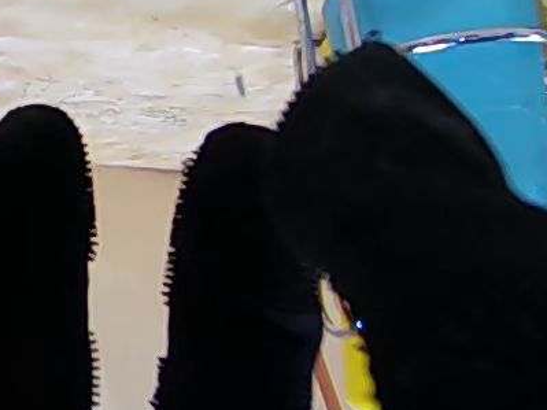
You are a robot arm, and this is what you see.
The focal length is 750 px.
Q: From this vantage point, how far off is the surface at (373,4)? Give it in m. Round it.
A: 0.19 m
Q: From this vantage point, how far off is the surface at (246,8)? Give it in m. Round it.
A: 0.24 m
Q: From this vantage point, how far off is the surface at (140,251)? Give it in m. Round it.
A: 0.45 m
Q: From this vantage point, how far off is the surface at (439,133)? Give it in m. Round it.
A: 0.08 m
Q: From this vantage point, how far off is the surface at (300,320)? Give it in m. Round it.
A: 0.12 m
